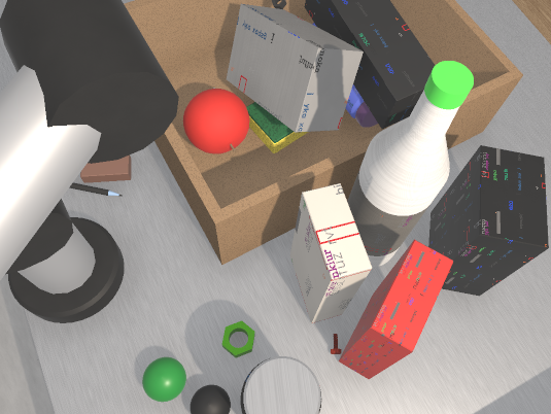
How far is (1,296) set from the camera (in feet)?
3.684

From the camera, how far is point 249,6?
62.6 centimetres

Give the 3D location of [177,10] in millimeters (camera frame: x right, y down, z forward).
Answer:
(-120, -242, 640)

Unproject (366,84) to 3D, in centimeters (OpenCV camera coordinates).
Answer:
(10.8, -14.6, 60.8)

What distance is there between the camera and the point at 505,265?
505 mm

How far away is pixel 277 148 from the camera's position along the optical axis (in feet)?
2.158

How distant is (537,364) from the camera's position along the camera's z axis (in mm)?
567

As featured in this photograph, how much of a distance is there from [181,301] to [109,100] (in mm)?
313

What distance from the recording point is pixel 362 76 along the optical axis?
1.998 ft

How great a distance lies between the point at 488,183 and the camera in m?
0.479

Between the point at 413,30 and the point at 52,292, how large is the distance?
57.1cm

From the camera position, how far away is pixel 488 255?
492 mm

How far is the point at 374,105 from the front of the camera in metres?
0.612

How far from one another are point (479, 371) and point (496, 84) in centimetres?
32.5

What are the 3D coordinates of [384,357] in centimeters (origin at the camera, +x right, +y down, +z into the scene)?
(9.7, 13.3, 45.4)

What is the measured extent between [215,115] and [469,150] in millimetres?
343
